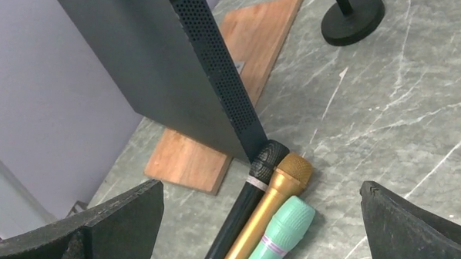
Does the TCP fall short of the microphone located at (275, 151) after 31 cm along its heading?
No
